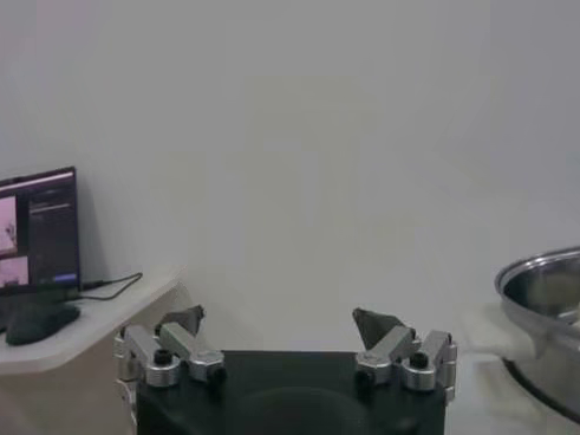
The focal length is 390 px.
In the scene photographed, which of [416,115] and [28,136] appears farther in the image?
[28,136]

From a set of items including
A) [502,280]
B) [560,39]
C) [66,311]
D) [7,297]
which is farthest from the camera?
[7,297]

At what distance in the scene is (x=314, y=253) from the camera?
2.378 feet

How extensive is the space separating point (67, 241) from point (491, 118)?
810 millimetres

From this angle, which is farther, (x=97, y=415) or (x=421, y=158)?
(x=97, y=415)

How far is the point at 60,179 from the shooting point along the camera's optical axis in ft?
2.537

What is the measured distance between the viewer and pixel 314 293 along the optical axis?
729 mm

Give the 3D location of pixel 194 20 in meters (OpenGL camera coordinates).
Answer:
(-0.185, 0.377, -0.740)

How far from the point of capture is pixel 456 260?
26.95 inches

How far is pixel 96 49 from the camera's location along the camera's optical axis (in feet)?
2.555

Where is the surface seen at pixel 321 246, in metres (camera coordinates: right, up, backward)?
(0.057, -0.053, -0.722)

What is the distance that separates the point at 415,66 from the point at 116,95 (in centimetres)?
57.6

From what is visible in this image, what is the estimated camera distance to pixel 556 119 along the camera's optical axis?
0.646 metres

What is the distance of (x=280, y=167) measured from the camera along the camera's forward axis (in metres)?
0.727

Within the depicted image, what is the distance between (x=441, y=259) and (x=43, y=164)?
83.3 centimetres

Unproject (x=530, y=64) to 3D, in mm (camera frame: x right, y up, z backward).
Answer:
(383, 244, -650)

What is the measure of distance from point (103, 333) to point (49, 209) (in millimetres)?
394

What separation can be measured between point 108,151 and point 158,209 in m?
0.166

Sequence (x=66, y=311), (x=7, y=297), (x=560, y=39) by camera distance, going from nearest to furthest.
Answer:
(x=66, y=311) < (x=560, y=39) < (x=7, y=297)

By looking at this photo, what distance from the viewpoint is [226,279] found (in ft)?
2.482

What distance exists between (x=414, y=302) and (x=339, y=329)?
0.141m

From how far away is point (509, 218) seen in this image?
66.5 centimetres

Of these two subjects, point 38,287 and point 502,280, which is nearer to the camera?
point 502,280
